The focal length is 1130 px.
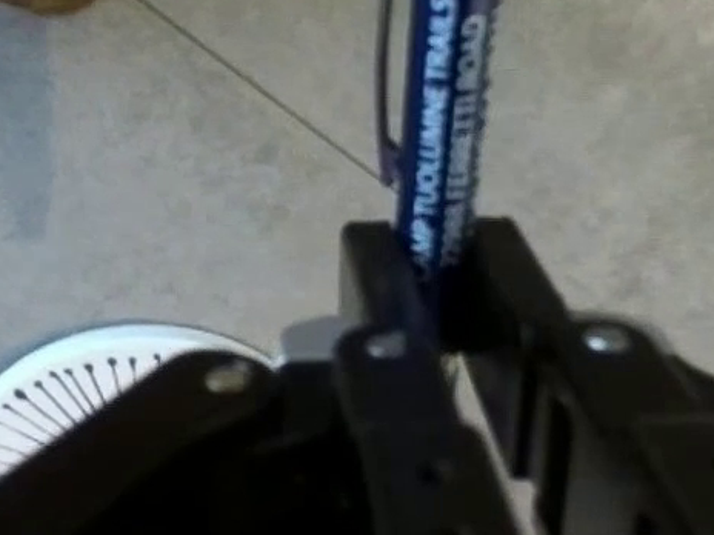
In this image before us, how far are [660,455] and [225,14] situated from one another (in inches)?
6.64

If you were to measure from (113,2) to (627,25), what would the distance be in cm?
11.7

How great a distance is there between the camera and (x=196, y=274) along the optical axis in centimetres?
28.2

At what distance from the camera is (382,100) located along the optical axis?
0.263m

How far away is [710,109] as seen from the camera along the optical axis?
0.918 ft

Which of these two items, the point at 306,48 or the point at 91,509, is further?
the point at 306,48

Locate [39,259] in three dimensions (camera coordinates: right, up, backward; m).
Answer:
(-0.078, 0.002, -0.271)

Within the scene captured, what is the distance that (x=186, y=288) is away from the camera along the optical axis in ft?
0.929

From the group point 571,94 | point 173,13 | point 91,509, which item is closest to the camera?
point 91,509

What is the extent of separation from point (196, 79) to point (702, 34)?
117 mm

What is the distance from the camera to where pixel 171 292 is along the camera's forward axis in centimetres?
28.3

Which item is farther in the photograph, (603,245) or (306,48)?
(603,245)

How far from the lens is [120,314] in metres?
0.284

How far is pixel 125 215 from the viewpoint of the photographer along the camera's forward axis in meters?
0.269

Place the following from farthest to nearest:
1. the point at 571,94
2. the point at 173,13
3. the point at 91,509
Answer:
the point at 571,94
the point at 173,13
the point at 91,509

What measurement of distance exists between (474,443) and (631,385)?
0.087 feet

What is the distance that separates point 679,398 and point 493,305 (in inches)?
1.36

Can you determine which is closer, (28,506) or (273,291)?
(28,506)

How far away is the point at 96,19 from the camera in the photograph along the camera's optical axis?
242 mm

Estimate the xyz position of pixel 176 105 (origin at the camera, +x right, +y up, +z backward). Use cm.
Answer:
(-4.2, 3.8, -25.6)

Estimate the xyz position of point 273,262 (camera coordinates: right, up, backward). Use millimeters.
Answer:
(-21, 1, -283)

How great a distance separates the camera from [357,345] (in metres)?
0.130
